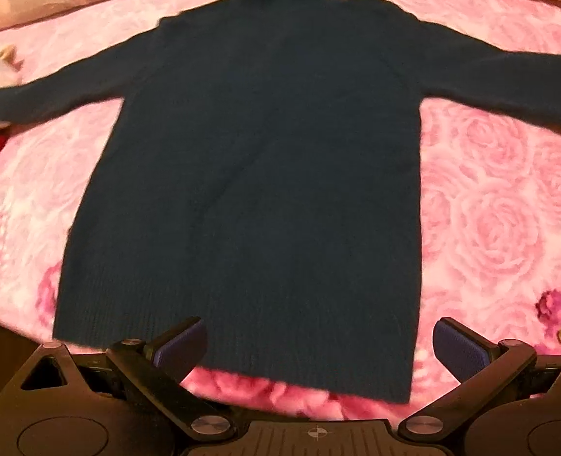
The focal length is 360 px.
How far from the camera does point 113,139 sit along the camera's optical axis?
511mm

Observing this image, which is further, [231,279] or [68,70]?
[68,70]

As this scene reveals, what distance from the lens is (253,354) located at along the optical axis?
14.51 inches

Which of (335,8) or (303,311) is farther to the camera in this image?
(335,8)

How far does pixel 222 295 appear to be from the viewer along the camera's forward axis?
39.9cm

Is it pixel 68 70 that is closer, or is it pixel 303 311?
pixel 303 311

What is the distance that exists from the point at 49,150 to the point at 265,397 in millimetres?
538

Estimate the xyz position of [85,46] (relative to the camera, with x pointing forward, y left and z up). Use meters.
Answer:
(0.644, 0.438, 0.400)

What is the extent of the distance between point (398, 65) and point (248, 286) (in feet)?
1.231

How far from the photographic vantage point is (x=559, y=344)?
1.015 ft

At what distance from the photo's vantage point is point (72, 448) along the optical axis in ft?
0.151

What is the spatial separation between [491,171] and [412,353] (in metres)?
0.249

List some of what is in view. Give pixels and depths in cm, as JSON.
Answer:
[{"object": "dark turtleneck sweater", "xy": [259, 149], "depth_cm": 45.6}, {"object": "pink floral bed", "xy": [503, 207], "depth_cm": 38.0}]

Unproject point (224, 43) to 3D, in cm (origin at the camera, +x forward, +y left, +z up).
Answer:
(54.1, 9.7, 30.6)

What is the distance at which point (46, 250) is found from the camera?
0.466 metres

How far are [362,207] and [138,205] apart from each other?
28.9cm

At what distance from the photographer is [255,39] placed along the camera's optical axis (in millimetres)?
532

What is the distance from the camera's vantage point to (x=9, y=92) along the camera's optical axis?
1.844 feet
